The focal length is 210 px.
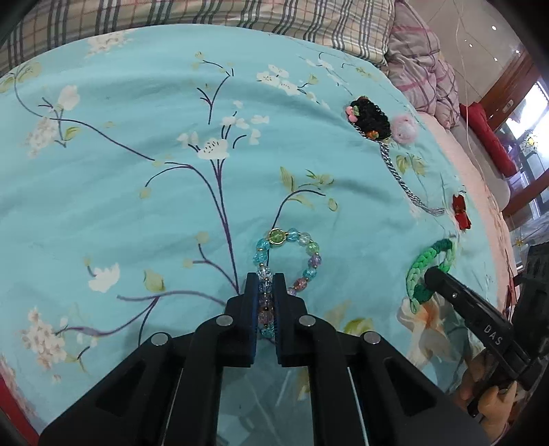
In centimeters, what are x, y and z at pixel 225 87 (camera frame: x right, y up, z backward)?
(-3.6, 12.9, -16.6)

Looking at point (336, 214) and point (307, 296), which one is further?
point (336, 214)

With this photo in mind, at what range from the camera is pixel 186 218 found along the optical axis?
0.432 ft

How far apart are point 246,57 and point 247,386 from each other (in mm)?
309

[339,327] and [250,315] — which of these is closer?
[250,315]

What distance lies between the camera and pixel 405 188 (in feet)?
0.681

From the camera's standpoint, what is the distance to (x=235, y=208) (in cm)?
14.1

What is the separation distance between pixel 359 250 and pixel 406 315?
77mm

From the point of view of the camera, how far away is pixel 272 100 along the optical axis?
0.178m

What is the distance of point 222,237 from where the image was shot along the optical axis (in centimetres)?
13.3

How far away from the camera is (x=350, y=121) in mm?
218

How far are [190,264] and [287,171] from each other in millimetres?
98

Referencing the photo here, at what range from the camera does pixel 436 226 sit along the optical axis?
20.0cm

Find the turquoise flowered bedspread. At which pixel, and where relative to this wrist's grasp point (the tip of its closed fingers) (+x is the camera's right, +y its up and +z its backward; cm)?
[137, 206], offset (-8.6, 4.8, 0.4)

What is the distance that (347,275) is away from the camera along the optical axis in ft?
0.461

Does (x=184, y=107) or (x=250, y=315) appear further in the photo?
(x=184, y=107)

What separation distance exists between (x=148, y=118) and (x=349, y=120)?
21.5cm

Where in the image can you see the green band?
[416, 272]

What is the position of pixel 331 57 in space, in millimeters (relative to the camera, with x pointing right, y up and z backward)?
(120, 298, -276)
